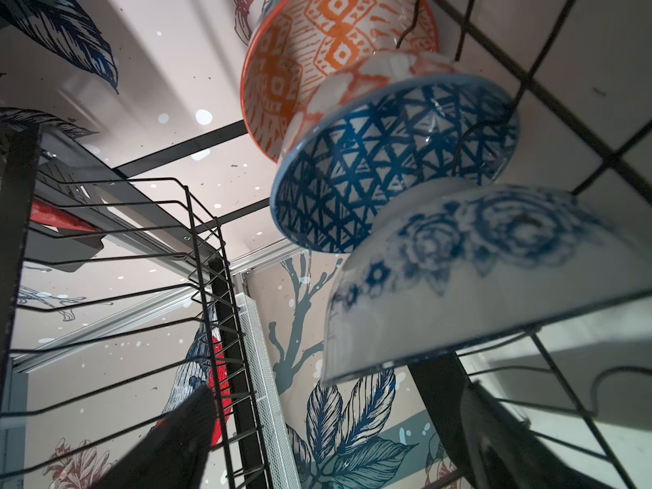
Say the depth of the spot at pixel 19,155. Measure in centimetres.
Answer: approx. 15.7 centimetres
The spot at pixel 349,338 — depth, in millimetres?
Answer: approx. 77 millimetres
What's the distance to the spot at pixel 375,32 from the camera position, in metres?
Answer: approx. 0.170 metres
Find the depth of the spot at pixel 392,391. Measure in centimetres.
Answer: approx. 61.4 centimetres
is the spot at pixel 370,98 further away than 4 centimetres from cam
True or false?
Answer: true
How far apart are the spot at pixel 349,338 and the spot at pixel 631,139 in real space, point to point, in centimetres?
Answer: approx. 9.2 centimetres
